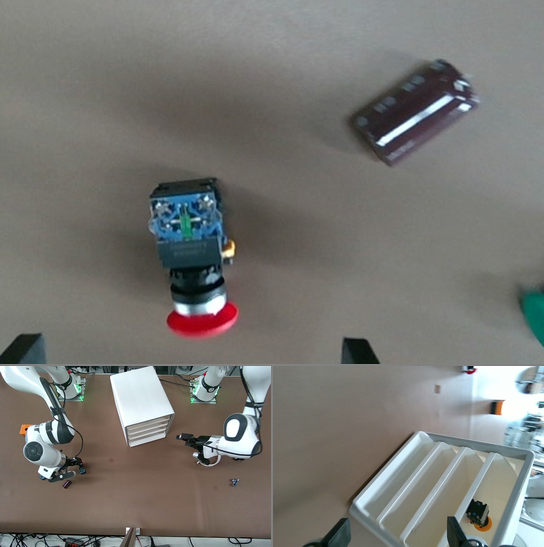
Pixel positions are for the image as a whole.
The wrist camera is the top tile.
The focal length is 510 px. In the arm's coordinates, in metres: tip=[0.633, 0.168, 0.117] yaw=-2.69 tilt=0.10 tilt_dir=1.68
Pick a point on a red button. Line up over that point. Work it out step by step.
Red button: pixel (193, 255)
Where the gripper would land: (214, 245)
Offset right in the picture ≈ -0.011 m
Offset up in the picture ≈ -0.005 m
Picture right, in the arm's axes = (cos(yaw), sin(yaw)) = (cos(-2.69), sin(-2.69)) = (-0.900, -0.436)
Picture up, in the arm's axes = (-sin(yaw), cos(yaw)) = (0.436, -0.900)
Move = offset right × picture right + offset up × picture up = -0.011 × (-0.900, -0.436) + (-0.005) × (0.436, -0.900) = (0.008, 0.009) m
Target = tip + move = (0.633, 0.168) + (0.008, 0.009) = (0.641, 0.177) m
Distance to move = √(0.008² + 0.009²) = 0.012 m
Lined up before moving (within 0.02 m)? 0.012 < 0.02, so yes
